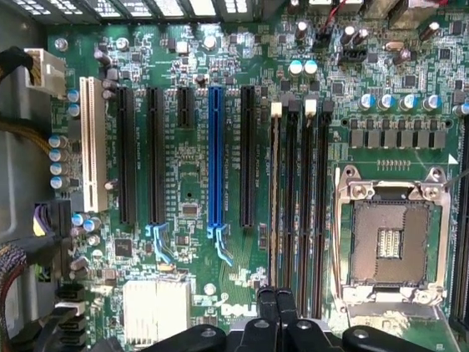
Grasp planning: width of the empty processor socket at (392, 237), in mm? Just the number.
48
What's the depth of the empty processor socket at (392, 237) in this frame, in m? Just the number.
0.217
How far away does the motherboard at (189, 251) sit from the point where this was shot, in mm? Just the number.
227
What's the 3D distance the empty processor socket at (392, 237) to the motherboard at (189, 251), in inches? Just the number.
5.4
